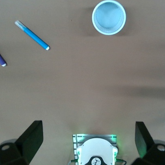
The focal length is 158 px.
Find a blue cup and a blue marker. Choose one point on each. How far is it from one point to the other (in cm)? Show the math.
Blue cup: pixel (109, 17), depth ≈ 50.4 cm
Blue marker: pixel (32, 35), depth ≈ 52.5 cm
Difference in the image plane ≈ 26.2 cm
Depth difference = 52.5 - 50.4 = 2.1 cm
Distance = sqrt(difference in the image plane^2 + depth difference^2) = sqrt(26.2^2 + 2.1^2) = 26.3 cm
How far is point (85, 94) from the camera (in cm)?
61.7
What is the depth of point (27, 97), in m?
0.628
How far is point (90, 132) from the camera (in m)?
0.690
